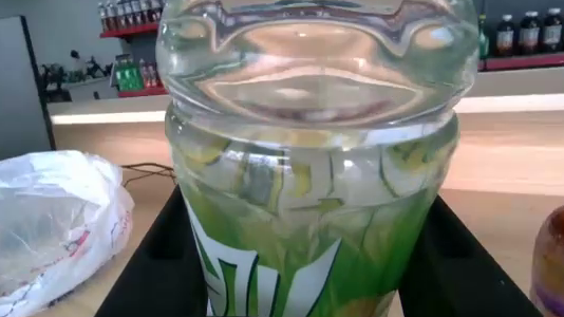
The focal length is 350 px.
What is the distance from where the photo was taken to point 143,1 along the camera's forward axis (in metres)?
2.080

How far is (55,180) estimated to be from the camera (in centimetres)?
55.3

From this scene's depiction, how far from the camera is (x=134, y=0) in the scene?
6.845ft

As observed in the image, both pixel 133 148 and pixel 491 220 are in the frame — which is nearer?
pixel 491 220

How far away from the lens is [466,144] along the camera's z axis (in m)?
0.497

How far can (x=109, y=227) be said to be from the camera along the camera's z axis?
46.9cm

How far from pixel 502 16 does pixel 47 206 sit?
1858 mm

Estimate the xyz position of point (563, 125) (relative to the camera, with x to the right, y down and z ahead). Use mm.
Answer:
(355, -42, 453)

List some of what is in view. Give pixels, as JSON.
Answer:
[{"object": "bottle", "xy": [312, 189]}]

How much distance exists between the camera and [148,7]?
208.3 centimetres

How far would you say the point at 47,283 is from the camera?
0.408 metres

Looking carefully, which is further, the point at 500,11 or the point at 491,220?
the point at 500,11

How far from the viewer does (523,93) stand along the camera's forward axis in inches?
14.89

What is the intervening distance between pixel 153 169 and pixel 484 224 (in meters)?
0.637

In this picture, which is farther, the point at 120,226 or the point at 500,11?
the point at 500,11

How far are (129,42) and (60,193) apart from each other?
207.4cm

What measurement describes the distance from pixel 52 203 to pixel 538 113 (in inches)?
28.69

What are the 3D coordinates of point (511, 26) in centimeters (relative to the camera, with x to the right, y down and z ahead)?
(93.9, -53.8, 147.1)
